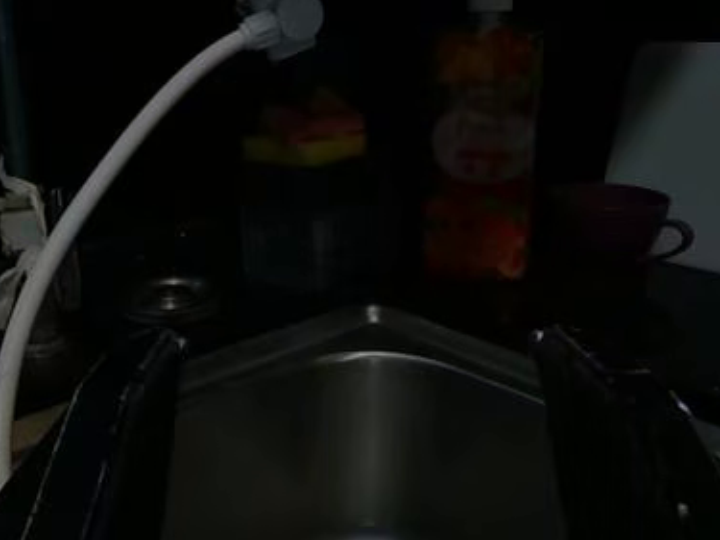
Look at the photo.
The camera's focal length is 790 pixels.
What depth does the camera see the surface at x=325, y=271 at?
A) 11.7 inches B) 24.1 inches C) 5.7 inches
B
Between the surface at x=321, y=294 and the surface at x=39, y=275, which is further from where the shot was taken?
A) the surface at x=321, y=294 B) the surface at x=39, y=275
A
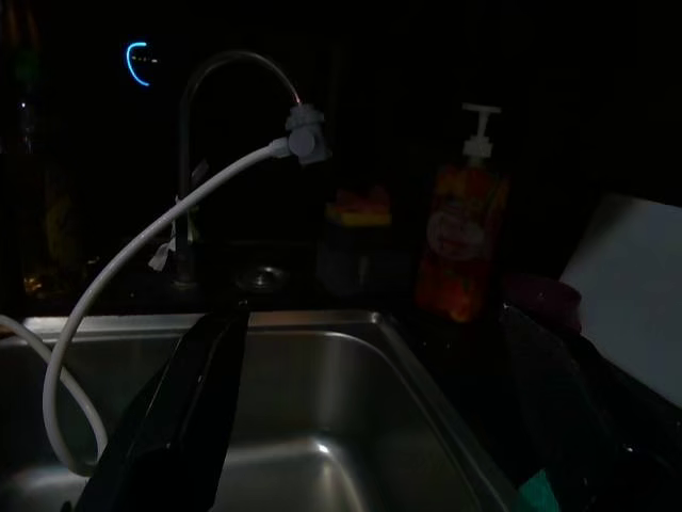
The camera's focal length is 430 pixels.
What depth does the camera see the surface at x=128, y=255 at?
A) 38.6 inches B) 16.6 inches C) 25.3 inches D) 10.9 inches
B
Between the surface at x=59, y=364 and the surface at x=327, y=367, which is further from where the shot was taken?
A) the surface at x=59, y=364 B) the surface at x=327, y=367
B
